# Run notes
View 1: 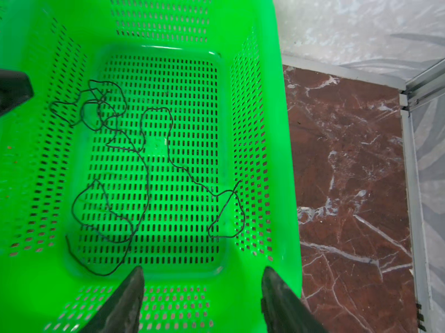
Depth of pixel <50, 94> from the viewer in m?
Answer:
0.187
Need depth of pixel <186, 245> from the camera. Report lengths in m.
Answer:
0.225
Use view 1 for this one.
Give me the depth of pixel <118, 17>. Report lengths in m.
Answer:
0.244
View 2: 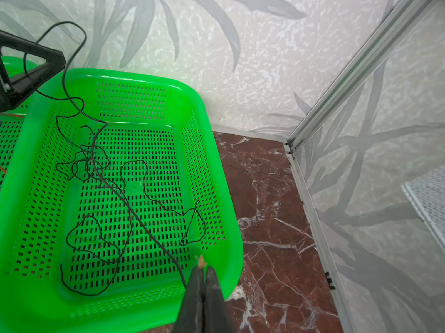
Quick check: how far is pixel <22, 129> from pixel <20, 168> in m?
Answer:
0.058
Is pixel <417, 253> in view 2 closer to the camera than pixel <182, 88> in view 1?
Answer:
no
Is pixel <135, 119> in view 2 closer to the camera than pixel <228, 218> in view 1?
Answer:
no
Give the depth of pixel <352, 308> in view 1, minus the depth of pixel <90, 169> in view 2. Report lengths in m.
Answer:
-0.062
